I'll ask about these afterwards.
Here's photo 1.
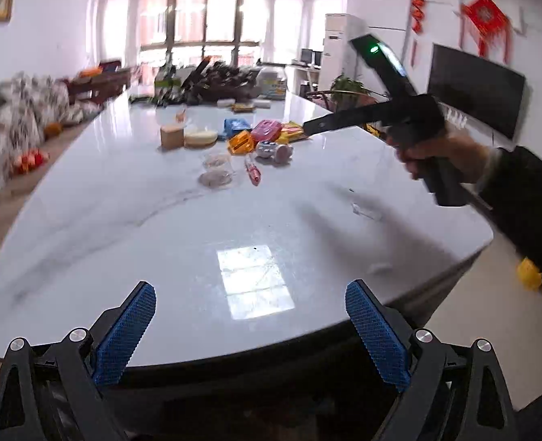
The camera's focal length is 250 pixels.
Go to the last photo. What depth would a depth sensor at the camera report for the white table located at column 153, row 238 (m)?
Depth: 0.23m.
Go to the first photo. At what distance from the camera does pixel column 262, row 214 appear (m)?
The depth is 0.28m.
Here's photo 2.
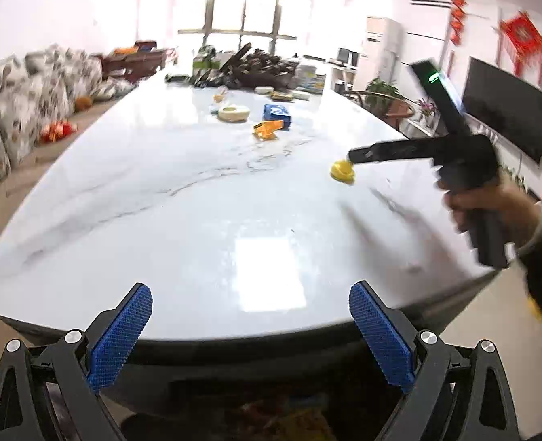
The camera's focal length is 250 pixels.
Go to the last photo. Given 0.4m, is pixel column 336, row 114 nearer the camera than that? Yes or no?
no
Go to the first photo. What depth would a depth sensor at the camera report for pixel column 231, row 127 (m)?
It's 0.44m away.
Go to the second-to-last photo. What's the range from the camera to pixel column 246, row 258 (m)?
Depth: 0.22m.
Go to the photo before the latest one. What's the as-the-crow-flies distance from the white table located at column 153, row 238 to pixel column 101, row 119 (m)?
It's about 0.61m.
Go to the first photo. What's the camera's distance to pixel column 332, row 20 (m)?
It's about 2.61m away.
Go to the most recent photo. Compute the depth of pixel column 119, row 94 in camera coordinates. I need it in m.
I'd estimate 1.67m.
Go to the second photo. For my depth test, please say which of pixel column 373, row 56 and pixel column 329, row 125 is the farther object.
I'd go with pixel column 373, row 56.
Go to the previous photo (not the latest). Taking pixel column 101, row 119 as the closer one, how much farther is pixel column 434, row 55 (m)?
Around 1.22m deeper.
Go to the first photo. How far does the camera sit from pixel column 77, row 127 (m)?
I'd say 1.49m.
